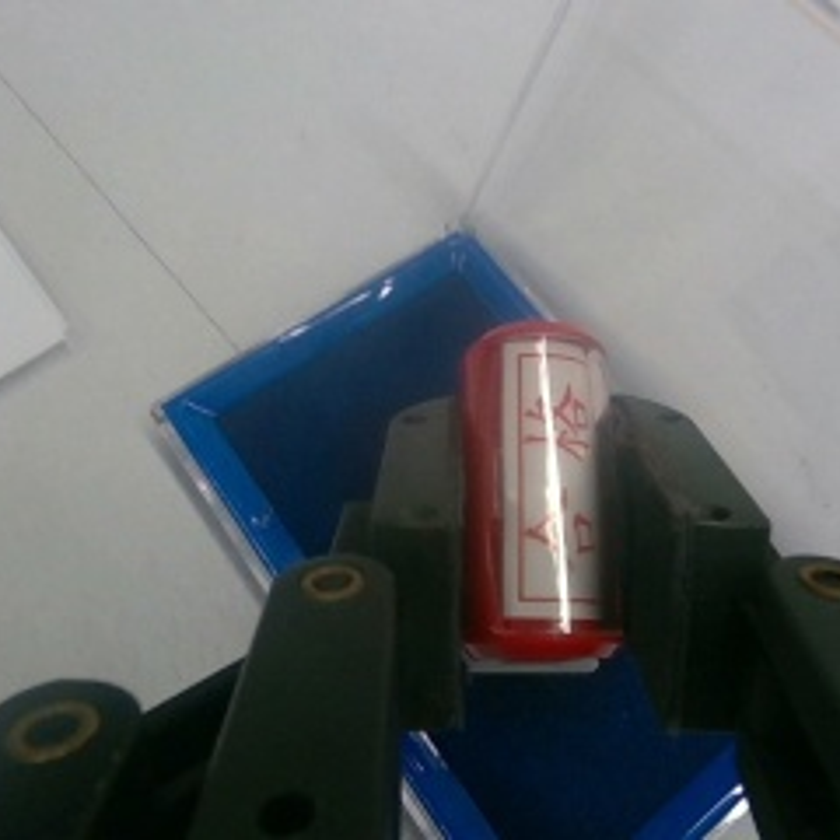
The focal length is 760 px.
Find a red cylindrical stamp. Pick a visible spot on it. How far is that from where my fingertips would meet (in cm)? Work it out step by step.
Where the fingertips would meet: at (527, 463), depth ≈ 11.2 cm
Red cylindrical stamp: at (533, 400), depth ≈ 9.4 cm
Forward = object depth − fingertip depth = 9.4 − 11.2 = -1.8 cm
Right of the fingertips ≈ -0.1 cm
Down from the fingertips ≈ -0.9 cm
Total distance = √(forward² + right² + down²) = √((-1.8)² + (-0.1)² + (-0.9)²) = 2.0 cm
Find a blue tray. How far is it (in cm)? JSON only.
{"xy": [565, 764], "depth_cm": 14.2}
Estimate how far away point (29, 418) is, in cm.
17.7
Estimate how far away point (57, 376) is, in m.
0.182
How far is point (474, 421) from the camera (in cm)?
9.7
